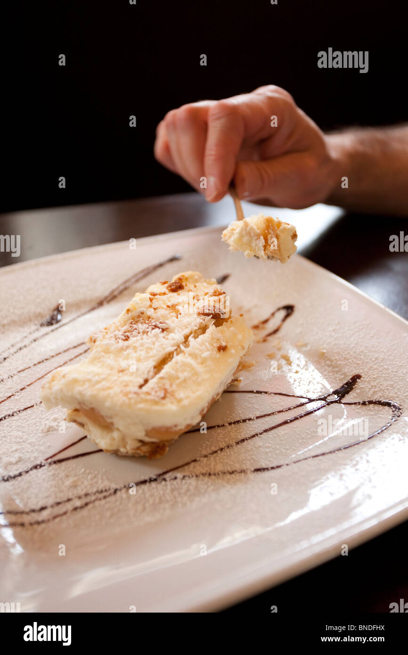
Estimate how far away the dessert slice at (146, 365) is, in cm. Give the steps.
Edges: (84, 431), (228, 297)
True span ≈ 9.4 cm
Span in pixels = √((228 − 84)² + (431 − 297)²) = 197 px
Focal length ≈ 720 px
Depth = focal length × true span ÷ span in pixels = 720 × 9.4 ÷ 197 = 34.4 cm
